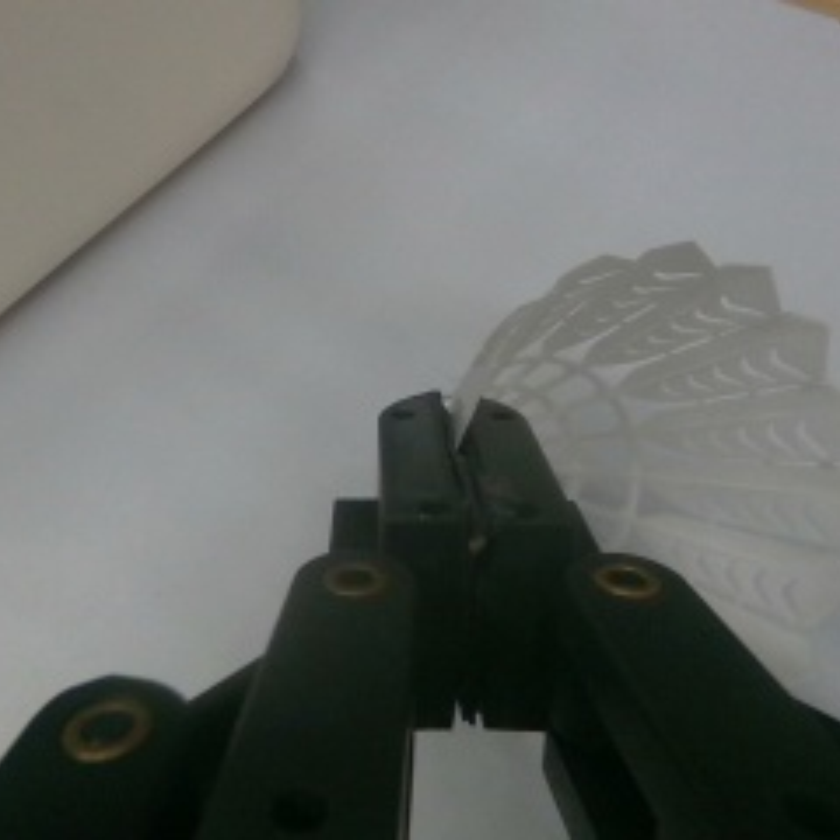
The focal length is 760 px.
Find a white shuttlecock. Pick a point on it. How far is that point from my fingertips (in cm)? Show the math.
Where the fingertips would meet: pixel (429, 463), depth ≈ 11.2 cm
White shuttlecock: pixel (656, 365), depth ≈ 14.1 cm
Forward = object depth - fingertip depth = 14.1 - 11.2 = 2.9 cm
Right of the fingertips ≈ 4.4 cm
Down from the fingertips ≈ -1.7 cm
Distance = √(forward² + right² + down²) = √(2.9² + 4.4² + (-1.7)²) = 5.5 cm
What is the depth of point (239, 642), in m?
0.17
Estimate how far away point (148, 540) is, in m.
0.18
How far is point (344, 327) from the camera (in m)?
0.21
